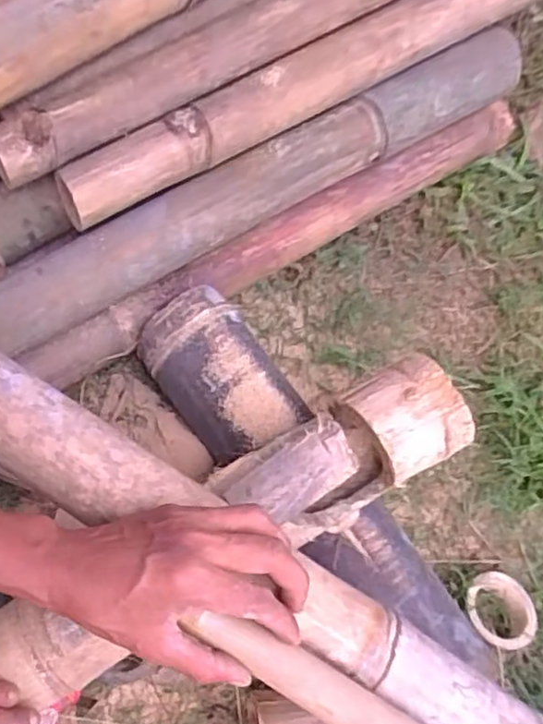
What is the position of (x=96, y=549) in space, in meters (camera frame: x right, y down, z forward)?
(-0.107, 0.115, 0.366)

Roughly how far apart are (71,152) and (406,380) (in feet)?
1.146

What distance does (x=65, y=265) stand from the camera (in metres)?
0.591

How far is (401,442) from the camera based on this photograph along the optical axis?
1.749 feet

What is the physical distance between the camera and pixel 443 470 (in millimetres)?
712

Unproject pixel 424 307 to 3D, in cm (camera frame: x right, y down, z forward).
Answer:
(15.8, -4.8, 79.8)

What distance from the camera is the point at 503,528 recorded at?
27.27 inches

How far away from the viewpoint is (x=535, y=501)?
0.703 metres

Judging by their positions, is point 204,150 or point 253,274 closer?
point 204,150

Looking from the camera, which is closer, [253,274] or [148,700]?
[148,700]

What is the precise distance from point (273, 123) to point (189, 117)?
84 mm

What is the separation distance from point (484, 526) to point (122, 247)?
1.489ft

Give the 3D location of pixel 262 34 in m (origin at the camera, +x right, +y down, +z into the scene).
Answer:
(-0.020, -0.277, 0.644)

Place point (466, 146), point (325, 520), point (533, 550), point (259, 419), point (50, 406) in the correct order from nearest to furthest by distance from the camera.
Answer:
point (50, 406) → point (325, 520) → point (259, 419) → point (533, 550) → point (466, 146)

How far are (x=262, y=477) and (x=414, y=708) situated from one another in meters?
0.189

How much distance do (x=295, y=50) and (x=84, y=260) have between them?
275mm

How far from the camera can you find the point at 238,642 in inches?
15.13

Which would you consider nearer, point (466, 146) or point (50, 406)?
point (50, 406)

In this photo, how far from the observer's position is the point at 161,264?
0.640 meters

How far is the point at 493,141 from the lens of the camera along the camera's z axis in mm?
834

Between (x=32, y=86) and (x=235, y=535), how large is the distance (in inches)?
16.73

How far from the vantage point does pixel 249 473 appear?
50.6 cm

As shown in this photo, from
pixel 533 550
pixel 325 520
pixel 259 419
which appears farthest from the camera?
pixel 533 550
